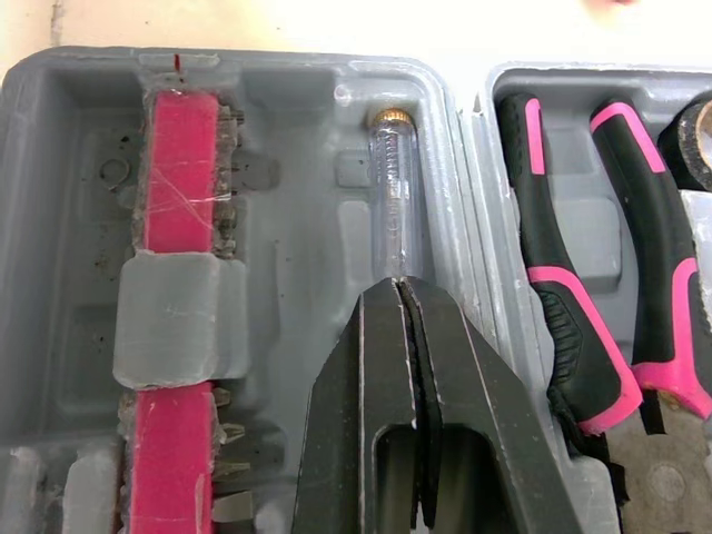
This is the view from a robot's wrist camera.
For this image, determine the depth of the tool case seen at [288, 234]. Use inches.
About 4.8 in.
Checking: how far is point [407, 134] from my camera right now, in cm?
I'd estimate 12.3 cm.
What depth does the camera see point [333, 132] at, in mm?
The depth is 130 mm.
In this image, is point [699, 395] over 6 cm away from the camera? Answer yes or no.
Yes.
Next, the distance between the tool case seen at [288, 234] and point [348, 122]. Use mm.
About 37 mm.
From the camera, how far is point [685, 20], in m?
Close to 0.186 m.
